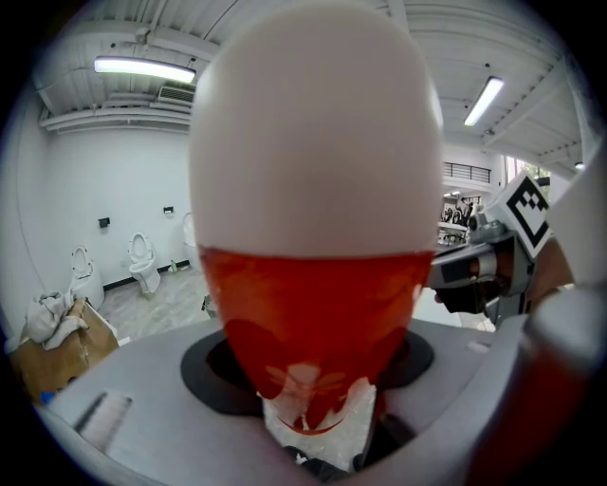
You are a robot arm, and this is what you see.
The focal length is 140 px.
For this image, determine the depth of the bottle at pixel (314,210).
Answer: about 0.05 m
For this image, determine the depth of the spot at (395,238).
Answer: about 0.05 m
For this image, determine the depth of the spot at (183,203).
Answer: about 2.02 m
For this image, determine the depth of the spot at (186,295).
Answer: about 1.39 m
